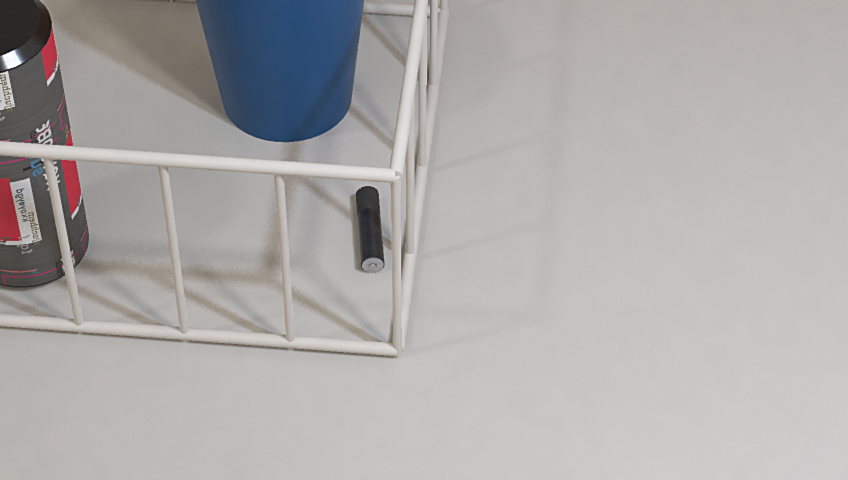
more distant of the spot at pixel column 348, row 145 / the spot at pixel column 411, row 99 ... spot at pixel column 348, row 145
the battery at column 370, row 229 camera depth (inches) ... 36
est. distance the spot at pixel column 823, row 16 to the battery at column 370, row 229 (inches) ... 11
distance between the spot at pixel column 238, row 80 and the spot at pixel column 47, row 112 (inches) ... 5
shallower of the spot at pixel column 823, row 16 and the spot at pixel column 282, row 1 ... spot at pixel column 282, row 1
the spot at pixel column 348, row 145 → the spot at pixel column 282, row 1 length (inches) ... 4
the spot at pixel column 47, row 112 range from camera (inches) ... 33
